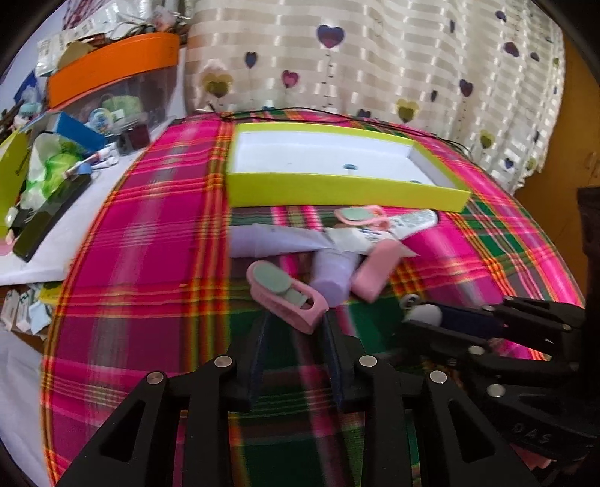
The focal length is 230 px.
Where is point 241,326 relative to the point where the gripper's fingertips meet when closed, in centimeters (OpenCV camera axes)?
(-3.3, 0.6, 0.1)

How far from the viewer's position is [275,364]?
118 millimetres

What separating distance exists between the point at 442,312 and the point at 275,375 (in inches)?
4.20

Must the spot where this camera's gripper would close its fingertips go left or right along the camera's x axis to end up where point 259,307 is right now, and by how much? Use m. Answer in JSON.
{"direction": "left", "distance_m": 0.024}

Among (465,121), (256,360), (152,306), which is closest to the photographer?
(256,360)

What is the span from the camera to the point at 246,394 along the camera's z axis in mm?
67

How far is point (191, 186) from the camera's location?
0.221 meters

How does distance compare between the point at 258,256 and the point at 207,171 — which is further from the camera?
the point at 207,171

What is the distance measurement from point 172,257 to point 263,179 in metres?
0.097

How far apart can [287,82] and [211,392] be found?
60.5 centimetres

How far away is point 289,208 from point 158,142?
30.0cm

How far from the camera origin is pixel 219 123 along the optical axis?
1.237 feet

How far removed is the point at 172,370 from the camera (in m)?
0.107

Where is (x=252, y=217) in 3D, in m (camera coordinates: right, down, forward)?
(-0.039, -0.034, 0.195)

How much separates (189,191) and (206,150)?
10.6cm

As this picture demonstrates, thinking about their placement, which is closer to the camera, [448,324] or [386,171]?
[448,324]

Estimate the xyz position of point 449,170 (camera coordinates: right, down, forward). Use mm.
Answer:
(210, -121, 255)

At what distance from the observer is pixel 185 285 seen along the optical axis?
0.473ft

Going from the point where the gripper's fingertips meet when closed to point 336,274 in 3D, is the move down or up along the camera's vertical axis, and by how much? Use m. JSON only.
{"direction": "up", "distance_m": 0.025}

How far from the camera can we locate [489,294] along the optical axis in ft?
0.531

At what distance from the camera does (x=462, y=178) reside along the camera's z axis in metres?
0.342

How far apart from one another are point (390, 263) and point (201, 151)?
283 millimetres

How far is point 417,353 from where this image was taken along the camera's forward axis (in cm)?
11.4

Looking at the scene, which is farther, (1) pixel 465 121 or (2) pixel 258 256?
(1) pixel 465 121

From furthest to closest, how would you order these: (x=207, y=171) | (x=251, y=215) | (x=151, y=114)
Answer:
(x=151, y=114)
(x=207, y=171)
(x=251, y=215)

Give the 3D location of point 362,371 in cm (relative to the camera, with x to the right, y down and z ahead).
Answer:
(2.3, 4.0, 7.2)

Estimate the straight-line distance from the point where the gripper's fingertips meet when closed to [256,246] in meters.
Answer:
0.054
